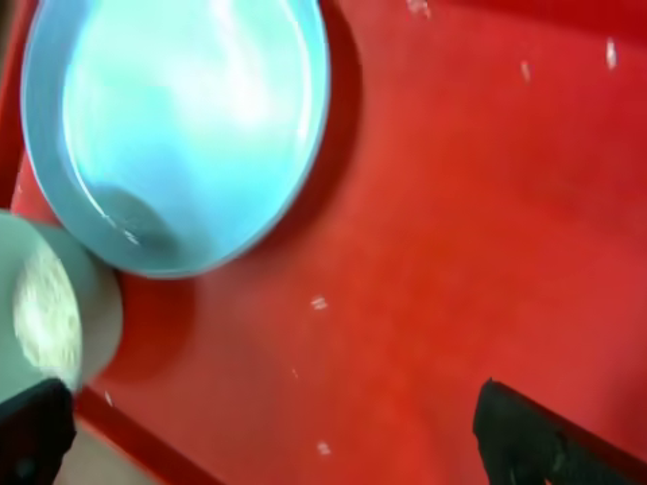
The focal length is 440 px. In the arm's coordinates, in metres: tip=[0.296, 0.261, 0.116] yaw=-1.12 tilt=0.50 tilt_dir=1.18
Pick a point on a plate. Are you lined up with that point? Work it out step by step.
Plate: at (183, 121)
Spot straight below the gripper: (361, 300)
Offset right in the image: about -0.097 m
Offset up in the image: about 0.091 m
Image right, in the arm's axes = (cos(yaw), sin(yaw)) = (cos(-1.12), sin(-1.12)) = (0.436, -0.900)
Image up, in the arm's axes = (-sin(yaw), cos(yaw)) = (0.900, 0.436)
Move = offset right * image right + offset up * image up = -0.097 * (0.436, -0.900) + 0.091 * (0.900, 0.436) = (0.040, 0.127) m
New position = tip + move = (0.296, 0.261) + (0.040, 0.127) = (0.336, 0.388) m
Distance to move = sqrt(0.040^2 + 0.127^2) = 0.133 m
Lined up (within 0.02 m)? 0.133 >= 0.02, so no
